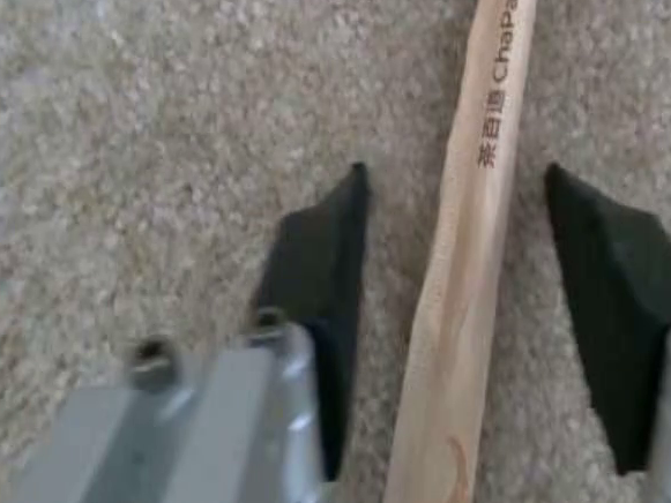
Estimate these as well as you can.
Under 5.5 cm from the camera, the surface at <554, 495>?
No

20 cm — is the surface at <54, 294> closer than that to the camera?
Yes

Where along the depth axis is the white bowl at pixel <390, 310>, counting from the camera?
Not in frame

Can you measure the surface at <163, 413> to the stick at pixel <487, 98>?
~8.3 cm

